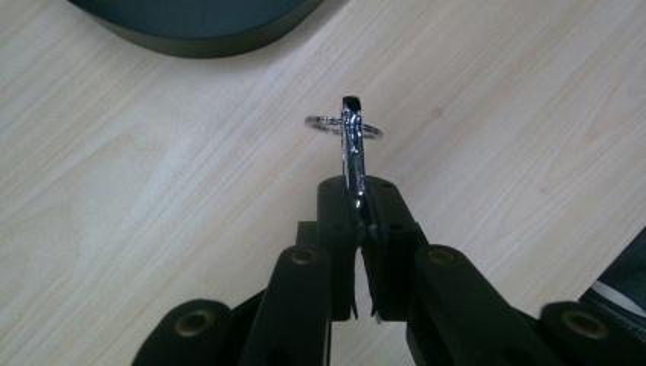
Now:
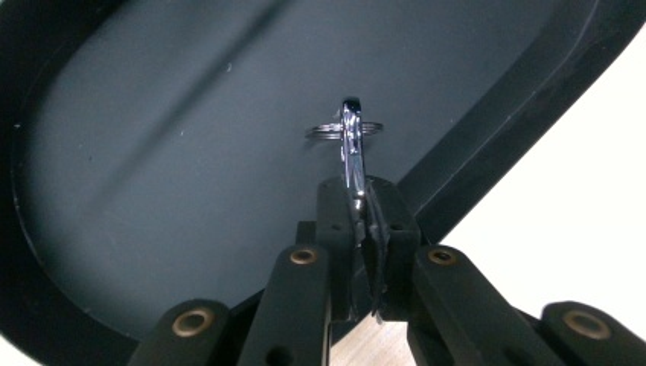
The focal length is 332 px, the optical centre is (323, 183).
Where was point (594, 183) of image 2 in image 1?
out of view
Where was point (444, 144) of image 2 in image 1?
out of view
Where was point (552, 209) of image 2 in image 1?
out of view
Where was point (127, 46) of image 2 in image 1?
out of view
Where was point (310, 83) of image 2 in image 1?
out of view
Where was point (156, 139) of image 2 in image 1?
out of view
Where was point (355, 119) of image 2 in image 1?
moved
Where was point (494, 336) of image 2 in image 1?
on the gripper
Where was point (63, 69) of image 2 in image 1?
out of view
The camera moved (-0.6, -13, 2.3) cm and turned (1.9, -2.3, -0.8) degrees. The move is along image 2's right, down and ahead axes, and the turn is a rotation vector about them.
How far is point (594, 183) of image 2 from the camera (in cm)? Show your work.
Match in image 1: out of view, so can't triangulate
Depth ≈ 15.9 cm
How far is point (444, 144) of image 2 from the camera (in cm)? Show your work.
Match in image 1: out of view, so can't triangulate
Depth ≈ 14.6 cm
